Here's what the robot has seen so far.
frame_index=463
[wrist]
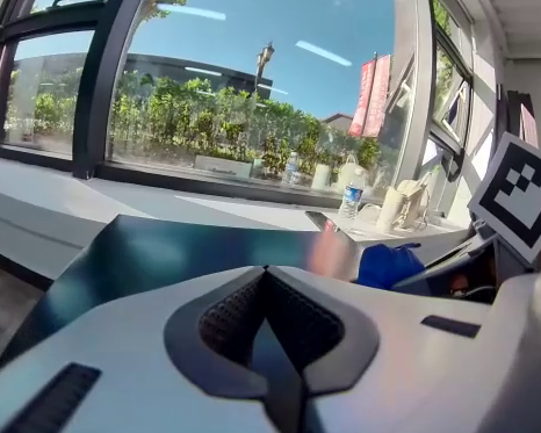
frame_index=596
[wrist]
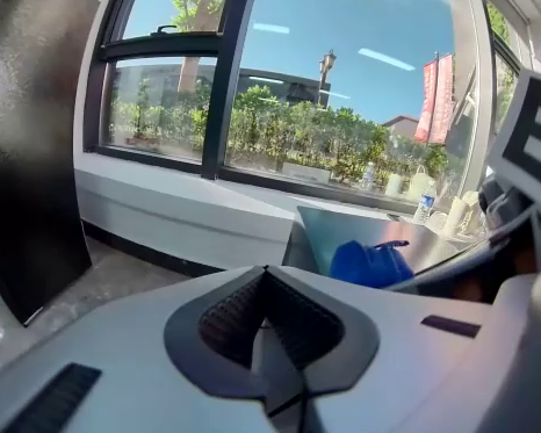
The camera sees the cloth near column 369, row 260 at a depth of 5.8 inches.
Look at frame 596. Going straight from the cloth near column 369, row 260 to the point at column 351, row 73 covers 39.1 inches.
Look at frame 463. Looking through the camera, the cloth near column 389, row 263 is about 7.5 inches away.
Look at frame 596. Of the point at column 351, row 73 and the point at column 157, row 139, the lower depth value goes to the point at column 351, row 73.
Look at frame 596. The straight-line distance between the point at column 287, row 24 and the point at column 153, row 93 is 32.9 inches.
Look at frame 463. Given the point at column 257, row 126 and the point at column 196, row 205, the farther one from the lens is the point at column 257, row 126.
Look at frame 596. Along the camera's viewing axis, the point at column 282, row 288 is 3.9 inches out.
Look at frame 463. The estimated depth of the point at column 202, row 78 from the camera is 21.2 inches.
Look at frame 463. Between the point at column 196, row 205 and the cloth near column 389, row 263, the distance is 20.9 inches.
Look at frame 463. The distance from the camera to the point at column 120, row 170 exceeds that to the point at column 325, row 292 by 17.4 inches.
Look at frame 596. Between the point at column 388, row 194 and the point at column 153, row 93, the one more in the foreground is the point at column 153, row 93.
